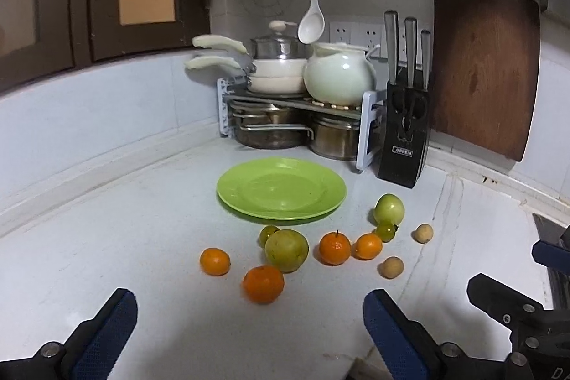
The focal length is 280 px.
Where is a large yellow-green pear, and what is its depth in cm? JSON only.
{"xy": [286, 250], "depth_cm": 30.5}
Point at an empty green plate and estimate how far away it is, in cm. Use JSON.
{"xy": [282, 188], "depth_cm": 49.6}
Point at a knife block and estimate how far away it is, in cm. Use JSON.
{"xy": [404, 135], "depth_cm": 46.4}
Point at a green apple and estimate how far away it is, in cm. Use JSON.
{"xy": [389, 209], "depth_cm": 36.7}
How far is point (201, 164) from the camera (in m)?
0.61
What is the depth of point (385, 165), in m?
0.51
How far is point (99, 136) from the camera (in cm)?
52.2
